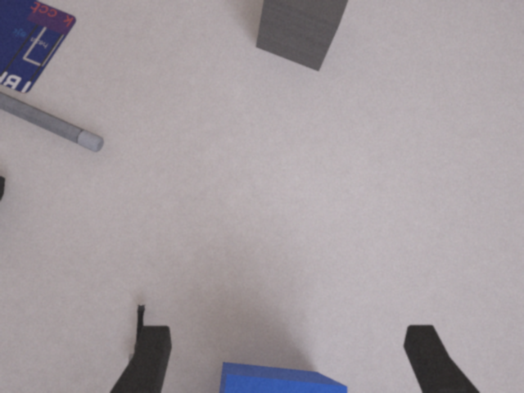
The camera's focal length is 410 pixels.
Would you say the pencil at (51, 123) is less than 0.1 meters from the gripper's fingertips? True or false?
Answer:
False
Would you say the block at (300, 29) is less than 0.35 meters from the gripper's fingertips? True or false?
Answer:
True
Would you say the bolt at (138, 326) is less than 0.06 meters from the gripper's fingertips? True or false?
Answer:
False
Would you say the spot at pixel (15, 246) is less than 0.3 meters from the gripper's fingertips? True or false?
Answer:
True
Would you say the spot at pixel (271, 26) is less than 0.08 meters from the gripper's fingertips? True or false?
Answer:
False
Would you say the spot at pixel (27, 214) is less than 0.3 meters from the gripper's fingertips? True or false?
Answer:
True
